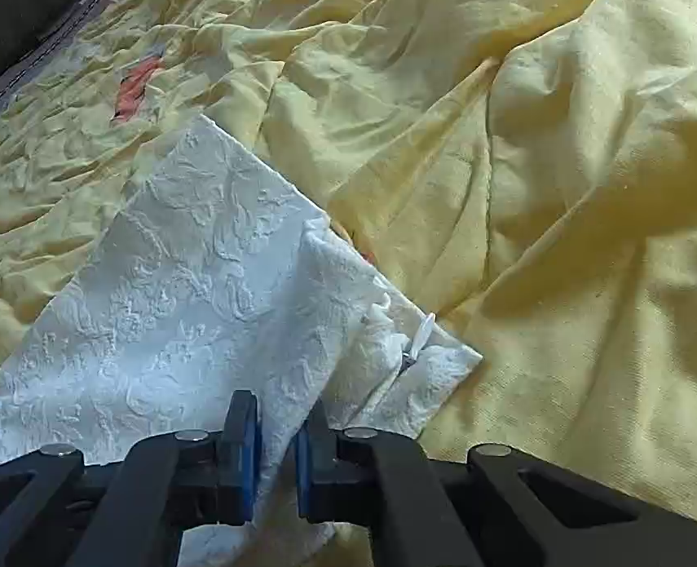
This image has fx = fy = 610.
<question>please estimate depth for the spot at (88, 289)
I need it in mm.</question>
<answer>219</answer>
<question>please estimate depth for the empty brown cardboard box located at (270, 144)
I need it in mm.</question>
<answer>No empty brown cardboard box in this image.</answer>
